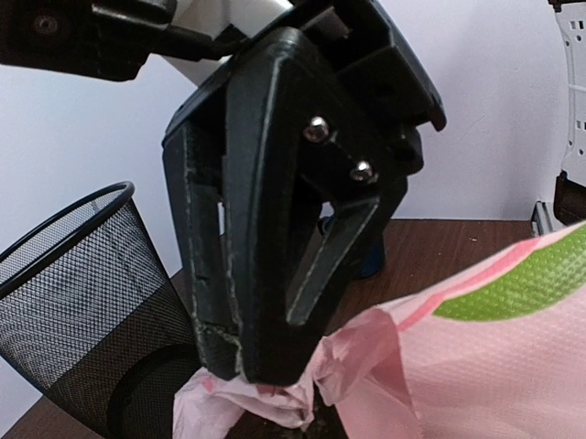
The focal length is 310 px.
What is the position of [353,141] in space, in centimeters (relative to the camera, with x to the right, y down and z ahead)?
(1.4, -2.4, 8.1)

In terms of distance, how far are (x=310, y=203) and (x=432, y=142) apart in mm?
509

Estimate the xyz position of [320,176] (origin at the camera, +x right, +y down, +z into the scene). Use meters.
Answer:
(0.005, -0.015, 0.089)

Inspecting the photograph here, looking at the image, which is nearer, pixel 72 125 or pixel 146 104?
pixel 72 125

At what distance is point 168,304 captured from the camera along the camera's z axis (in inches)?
11.62

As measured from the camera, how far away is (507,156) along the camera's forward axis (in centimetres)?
47.5

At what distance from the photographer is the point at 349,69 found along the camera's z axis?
0.08 metres

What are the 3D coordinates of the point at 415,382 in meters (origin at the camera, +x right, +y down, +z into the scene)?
(0.024, 0.032, 0.056)

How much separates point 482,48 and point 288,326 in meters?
0.56

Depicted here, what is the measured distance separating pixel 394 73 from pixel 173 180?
0.07 metres

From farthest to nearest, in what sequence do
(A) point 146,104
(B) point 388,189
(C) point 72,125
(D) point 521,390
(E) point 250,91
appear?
(A) point 146,104 → (C) point 72,125 → (B) point 388,189 → (E) point 250,91 → (D) point 521,390

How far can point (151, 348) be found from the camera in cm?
29.1

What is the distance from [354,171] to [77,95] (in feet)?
2.20

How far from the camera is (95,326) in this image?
8.34 inches

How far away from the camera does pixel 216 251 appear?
82mm

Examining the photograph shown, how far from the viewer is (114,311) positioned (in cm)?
22.9

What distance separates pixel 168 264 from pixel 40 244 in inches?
14.82

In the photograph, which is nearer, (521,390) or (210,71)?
(521,390)

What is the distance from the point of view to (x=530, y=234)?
1.384 ft

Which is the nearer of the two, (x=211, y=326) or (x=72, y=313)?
(x=211, y=326)

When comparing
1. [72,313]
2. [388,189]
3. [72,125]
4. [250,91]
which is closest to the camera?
[250,91]

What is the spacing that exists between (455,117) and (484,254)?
0.25 meters

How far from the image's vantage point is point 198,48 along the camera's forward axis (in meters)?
0.08
